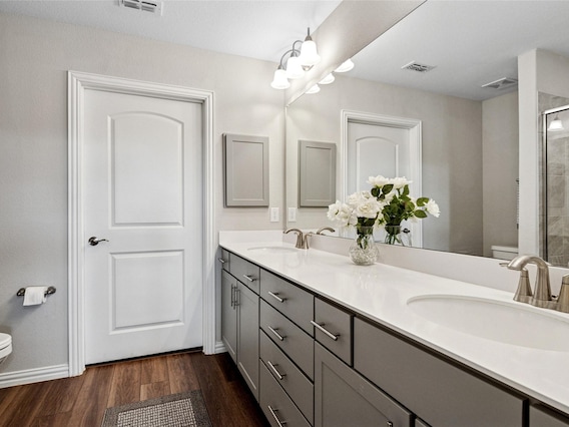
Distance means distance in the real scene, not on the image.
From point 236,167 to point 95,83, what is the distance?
3.65 feet

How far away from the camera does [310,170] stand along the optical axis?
236 cm

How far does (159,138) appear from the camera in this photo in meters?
2.39

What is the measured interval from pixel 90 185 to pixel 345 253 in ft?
5.84

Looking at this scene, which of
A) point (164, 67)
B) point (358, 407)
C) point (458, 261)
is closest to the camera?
point (358, 407)

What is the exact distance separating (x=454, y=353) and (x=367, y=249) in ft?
3.24

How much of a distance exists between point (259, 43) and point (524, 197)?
203cm

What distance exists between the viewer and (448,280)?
129 centimetres

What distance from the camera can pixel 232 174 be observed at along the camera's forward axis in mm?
2498

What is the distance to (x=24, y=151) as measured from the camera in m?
1.98

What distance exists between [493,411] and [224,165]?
221cm

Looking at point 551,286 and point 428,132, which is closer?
point 551,286

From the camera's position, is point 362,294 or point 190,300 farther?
point 190,300

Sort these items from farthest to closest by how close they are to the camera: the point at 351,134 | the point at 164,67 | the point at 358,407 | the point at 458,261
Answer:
the point at 164,67
the point at 351,134
the point at 458,261
the point at 358,407

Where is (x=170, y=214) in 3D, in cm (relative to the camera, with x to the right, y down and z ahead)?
(-86, 0, 242)

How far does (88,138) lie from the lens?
86.3 inches

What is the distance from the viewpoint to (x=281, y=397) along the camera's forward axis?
1367 mm

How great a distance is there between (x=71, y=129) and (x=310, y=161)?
63.7 inches

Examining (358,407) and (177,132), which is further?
(177,132)

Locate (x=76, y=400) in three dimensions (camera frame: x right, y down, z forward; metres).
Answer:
(-1.20, 1.08, 1.82)

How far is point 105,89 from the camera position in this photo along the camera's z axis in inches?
87.7

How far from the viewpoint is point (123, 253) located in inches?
90.5

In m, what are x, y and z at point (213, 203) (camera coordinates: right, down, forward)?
(-0.55, -0.07, 2.47)
